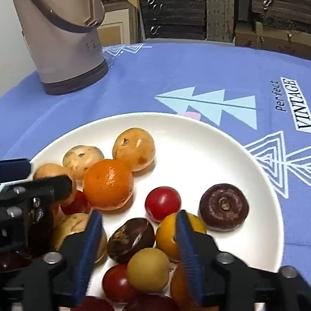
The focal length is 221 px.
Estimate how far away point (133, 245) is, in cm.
14.2
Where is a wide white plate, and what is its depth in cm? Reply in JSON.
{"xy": [231, 148], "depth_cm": 20.0}
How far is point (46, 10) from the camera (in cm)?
28.7
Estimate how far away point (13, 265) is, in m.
0.130
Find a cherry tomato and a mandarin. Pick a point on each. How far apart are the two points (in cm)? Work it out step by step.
Cherry tomato: at (163, 203), depth ≈ 17.2 cm
Mandarin: at (108, 190), depth ≈ 18.1 cm
Offset in the image plane ≈ 4.5 cm
Depth offset = 18.1 - 17.2 = 0.9 cm
Total distance = sqrt(offset in the image plane^2 + depth offset^2) = sqrt(4.5^2 + 0.9^2) = 4.6 cm
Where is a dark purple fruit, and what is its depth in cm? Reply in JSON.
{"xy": [224, 206], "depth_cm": 16.4}
